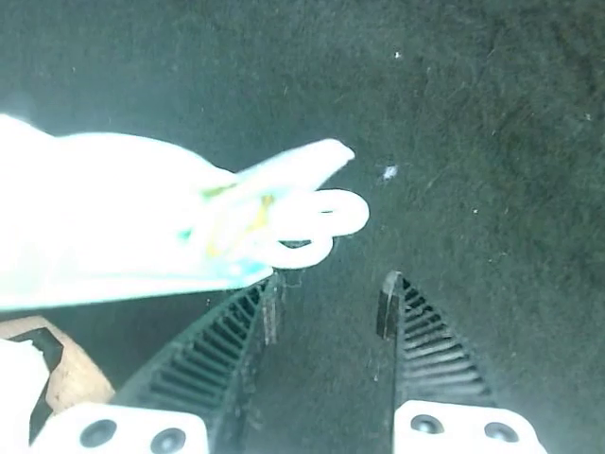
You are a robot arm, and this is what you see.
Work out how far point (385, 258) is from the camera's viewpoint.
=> 176 mm
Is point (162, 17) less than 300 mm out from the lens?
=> Yes
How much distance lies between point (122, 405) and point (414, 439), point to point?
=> 56 mm
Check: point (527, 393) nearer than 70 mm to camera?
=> No
